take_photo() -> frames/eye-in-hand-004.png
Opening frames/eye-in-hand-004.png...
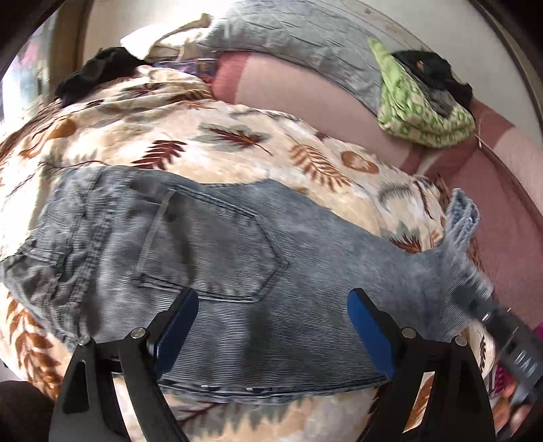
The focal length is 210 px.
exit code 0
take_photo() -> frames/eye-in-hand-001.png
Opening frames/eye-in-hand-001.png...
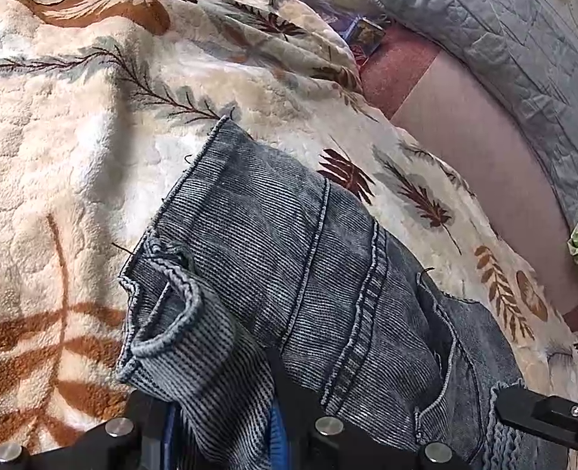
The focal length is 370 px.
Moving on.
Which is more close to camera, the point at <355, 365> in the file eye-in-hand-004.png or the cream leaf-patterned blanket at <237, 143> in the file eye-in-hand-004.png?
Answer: The point at <355, 365> in the file eye-in-hand-004.png.
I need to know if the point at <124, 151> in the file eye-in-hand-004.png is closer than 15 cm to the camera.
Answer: No.
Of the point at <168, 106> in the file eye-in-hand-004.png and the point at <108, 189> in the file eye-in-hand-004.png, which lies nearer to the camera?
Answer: The point at <108, 189> in the file eye-in-hand-004.png.
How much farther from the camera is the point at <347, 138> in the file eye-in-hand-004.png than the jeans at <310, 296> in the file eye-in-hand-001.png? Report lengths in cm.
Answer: 44.5 cm.
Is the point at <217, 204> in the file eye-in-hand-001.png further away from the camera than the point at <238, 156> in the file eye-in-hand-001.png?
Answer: No.
